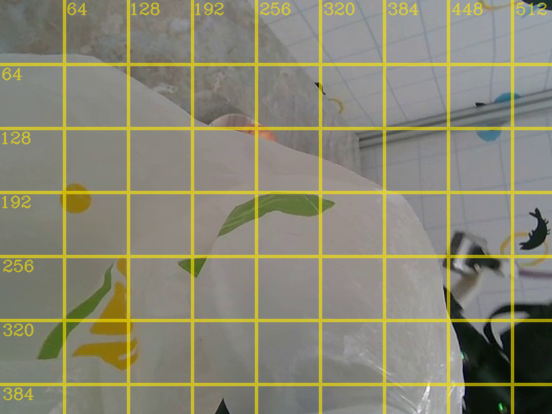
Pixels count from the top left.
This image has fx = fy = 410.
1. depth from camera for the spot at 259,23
55.1 centimetres
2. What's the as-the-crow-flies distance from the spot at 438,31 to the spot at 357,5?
14.9 centimetres
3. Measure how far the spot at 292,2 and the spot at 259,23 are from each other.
5.9 centimetres
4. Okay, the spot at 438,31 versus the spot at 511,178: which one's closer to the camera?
the spot at 438,31
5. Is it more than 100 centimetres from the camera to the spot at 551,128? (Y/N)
N
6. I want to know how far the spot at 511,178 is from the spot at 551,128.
12.3 centimetres
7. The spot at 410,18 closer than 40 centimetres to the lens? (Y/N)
N
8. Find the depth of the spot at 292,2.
56.8 centimetres
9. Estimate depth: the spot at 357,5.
58.0 centimetres
